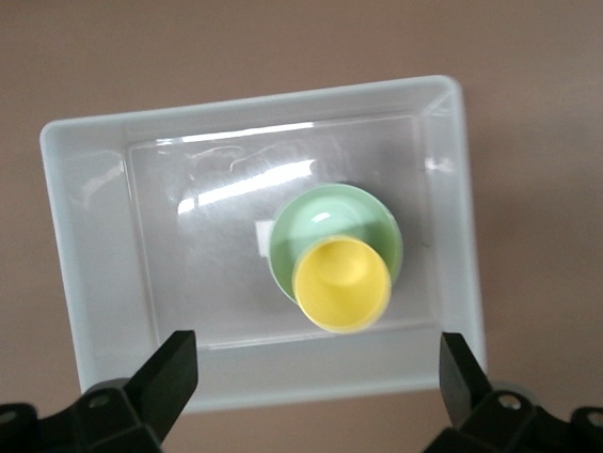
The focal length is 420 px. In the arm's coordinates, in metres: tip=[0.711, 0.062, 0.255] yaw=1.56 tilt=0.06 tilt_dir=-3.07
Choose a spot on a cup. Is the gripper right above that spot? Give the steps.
Cup: at (342, 284)
Going straight down, the gripper lands at: (334, 267)
Offset right in the image ≈ 0.006 m
Offset up in the image ≈ -0.016 m
Image right, in the arm's axes = (cos(yaw), sin(yaw)) = (cos(1.56), sin(1.56)) = (0.011, 1.000)
Image up, in the arm's axes = (-sin(yaw), cos(yaw)) = (-1.000, 0.011)
Move = offset right × image right + offset up × image up = 0.006 × (0.011, 1.000) + (-0.016) × (-1.000, 0.011) = (0.016, 0.006) m
Target = tip + move = (0.711, 0.062) + (0.016, 0.006) = (0.727, 0.068) m
Distance to move = √(0.016² + 0.006²) = 0.017 m
Lined up (within 0.02 m)? 0.017 < 0.02, so yes
